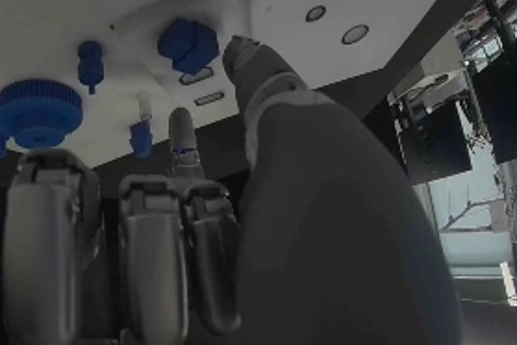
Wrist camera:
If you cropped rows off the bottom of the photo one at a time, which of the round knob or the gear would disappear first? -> the gear
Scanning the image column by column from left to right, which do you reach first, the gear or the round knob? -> the gear
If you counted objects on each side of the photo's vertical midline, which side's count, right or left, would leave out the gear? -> right
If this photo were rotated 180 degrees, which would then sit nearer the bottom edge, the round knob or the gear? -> the round knob
